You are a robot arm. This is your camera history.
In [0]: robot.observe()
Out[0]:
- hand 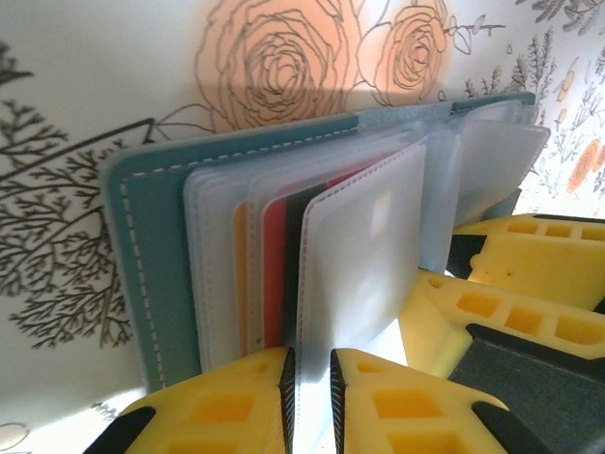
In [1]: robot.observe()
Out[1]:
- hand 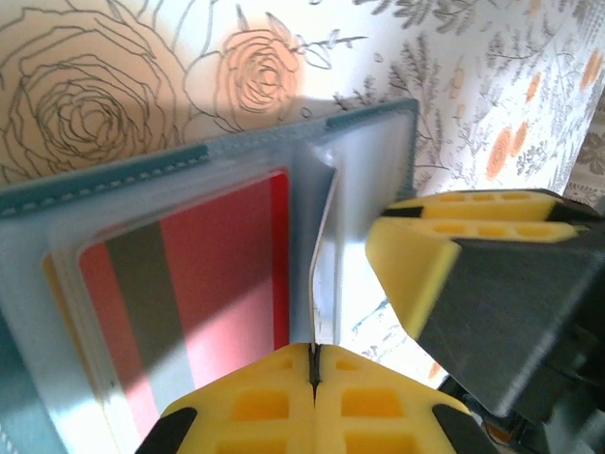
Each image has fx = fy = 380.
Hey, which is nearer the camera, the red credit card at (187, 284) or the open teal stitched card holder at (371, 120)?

Looks like the red credit card.

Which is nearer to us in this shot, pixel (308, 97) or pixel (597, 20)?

Going with pixel (308, 97).

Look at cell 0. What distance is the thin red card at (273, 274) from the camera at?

0.081 m or so.

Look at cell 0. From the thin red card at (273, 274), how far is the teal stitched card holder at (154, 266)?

0.024 m

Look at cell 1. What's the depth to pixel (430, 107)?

It's about 0.168 m away.

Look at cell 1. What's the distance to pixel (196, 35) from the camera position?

Close to 0.082 m.

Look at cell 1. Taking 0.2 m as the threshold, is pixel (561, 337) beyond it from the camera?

No

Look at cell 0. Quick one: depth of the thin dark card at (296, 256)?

That's 0.084 m.

